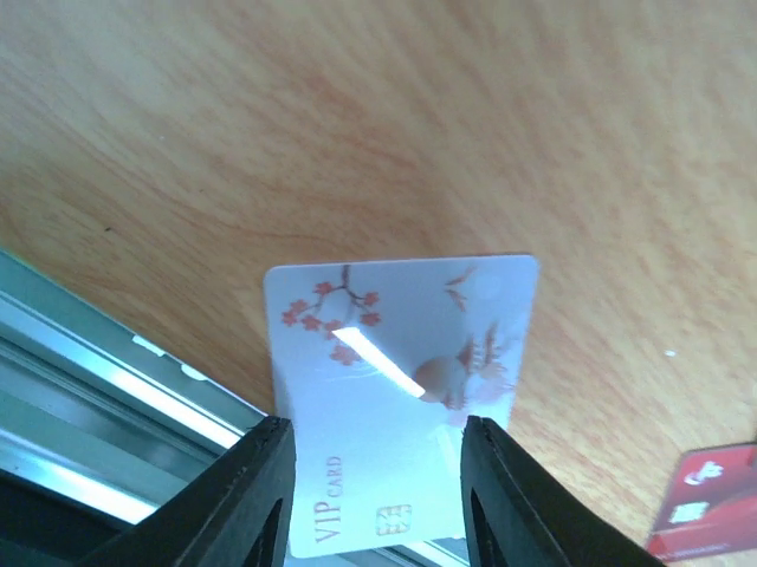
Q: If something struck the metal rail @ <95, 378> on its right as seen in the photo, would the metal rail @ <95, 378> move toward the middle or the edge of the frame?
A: The edge
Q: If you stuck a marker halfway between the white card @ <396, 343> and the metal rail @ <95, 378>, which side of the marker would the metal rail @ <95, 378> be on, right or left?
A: Left
